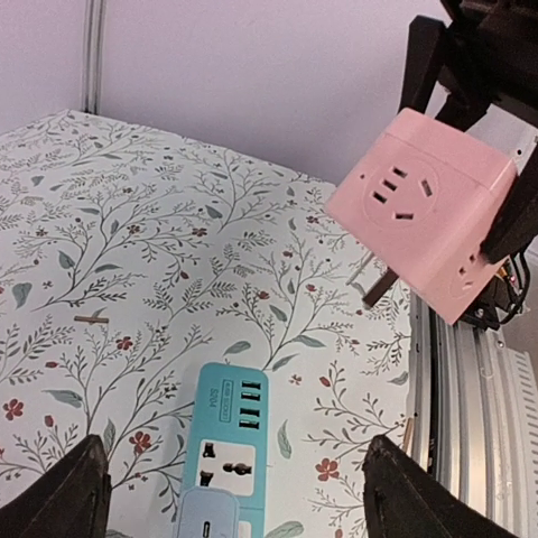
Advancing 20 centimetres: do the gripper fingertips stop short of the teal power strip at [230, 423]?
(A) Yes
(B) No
B
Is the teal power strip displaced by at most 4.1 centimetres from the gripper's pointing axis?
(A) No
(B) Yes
A
